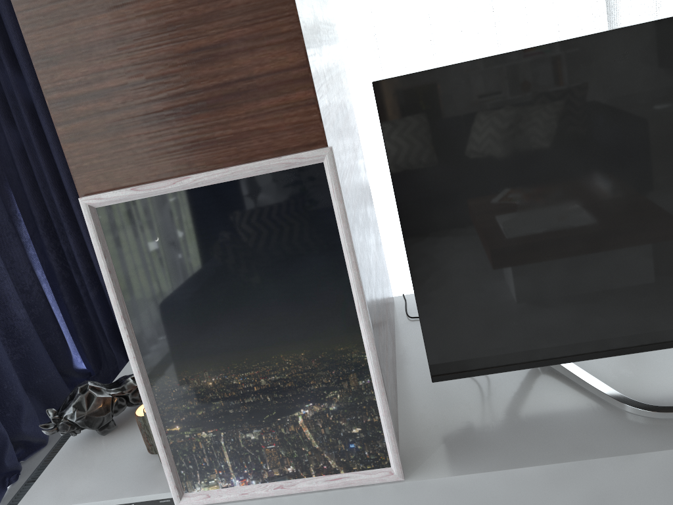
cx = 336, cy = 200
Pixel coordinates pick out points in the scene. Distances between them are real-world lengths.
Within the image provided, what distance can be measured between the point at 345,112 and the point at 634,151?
0.69 meters

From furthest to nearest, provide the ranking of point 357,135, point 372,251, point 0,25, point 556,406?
1. point 0,25
2. point 357,135
3. point 372,251
4. point 556,406

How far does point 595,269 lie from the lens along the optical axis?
1.24 m

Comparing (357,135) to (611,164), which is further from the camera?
(357,135)

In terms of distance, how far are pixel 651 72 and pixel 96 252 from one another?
3.71 ft

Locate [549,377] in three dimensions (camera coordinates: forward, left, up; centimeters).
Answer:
(141, -52, -43)

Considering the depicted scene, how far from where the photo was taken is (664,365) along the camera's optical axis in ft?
4.45

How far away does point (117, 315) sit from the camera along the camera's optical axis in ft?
3.81

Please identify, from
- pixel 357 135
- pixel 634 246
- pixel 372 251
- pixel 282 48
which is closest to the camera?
pixel 282 48

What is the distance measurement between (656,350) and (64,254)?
2505 millimetres

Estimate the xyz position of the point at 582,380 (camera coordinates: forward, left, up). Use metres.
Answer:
(1.34, -0.57, -0.41)

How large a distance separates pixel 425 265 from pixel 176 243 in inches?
20.8

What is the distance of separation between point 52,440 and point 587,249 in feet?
7.92

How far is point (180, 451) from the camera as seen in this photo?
4.05 ft

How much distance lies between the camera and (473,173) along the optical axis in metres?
1.20

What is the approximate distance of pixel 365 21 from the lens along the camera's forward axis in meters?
2.43

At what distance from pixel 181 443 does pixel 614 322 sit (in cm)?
97

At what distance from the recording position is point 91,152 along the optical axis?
110cm

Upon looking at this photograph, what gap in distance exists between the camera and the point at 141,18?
102 centimetres

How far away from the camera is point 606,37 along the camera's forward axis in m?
1.11

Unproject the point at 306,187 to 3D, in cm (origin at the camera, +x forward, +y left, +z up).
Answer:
(108, 6, 3)

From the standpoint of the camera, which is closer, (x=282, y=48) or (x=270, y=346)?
(x=282, y=48)

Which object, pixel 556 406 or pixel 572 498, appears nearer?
pixel 572 498
